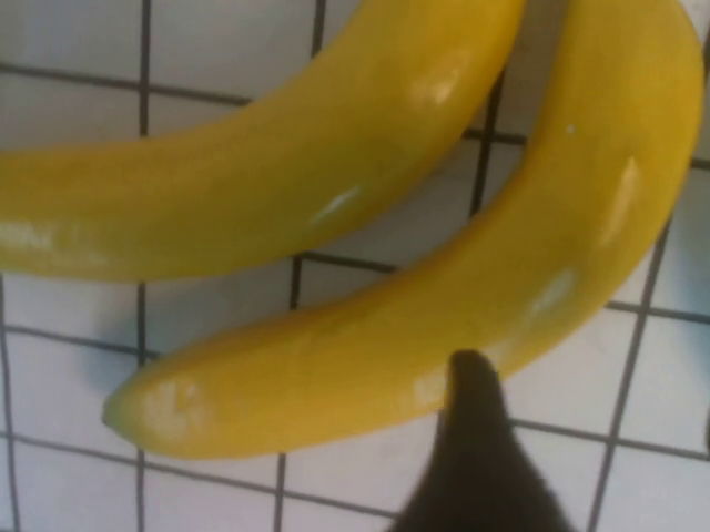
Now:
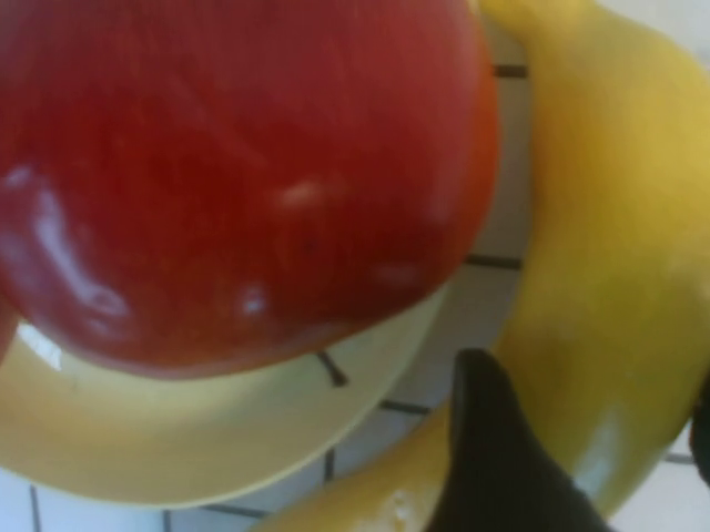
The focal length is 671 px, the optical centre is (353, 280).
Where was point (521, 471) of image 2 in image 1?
on the gripper
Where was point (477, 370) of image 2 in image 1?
on the gripper
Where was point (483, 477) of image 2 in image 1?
on the gripper
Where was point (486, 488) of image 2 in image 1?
on the gripper
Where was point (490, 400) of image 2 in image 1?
on the gripper
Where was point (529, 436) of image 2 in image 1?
on the gripper
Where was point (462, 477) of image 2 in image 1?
on the gripper
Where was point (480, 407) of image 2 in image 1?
on the gripper
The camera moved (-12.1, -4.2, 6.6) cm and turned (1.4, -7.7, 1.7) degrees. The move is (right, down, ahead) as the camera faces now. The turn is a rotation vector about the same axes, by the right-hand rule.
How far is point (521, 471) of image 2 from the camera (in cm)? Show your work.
Same point in image 1: it moves with the camera, so can't triangulate
Estimated depth ≈ 7.7 cm
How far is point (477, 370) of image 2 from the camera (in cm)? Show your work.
Same point in image 1: it moves with the camera, so can't triangulate
Estimated depth ≈ 10.7 cm
